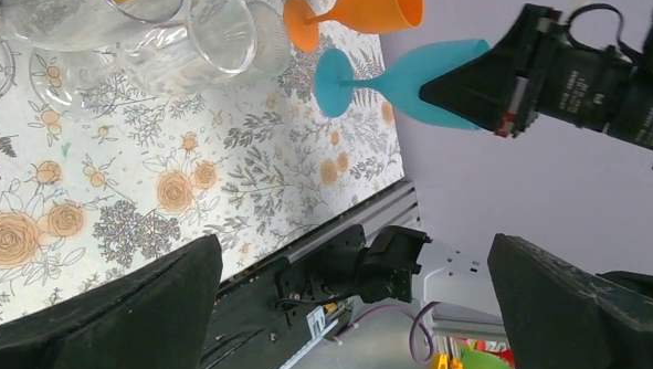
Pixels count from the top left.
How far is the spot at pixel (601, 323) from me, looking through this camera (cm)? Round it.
That's 8cm.
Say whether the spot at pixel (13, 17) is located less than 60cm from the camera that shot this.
Yes
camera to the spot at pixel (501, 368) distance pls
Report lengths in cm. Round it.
Somewhere near 96cm.
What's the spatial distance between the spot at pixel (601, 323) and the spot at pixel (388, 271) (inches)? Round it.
It's about 19in.
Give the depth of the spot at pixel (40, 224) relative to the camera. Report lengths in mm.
Close to 383mm.
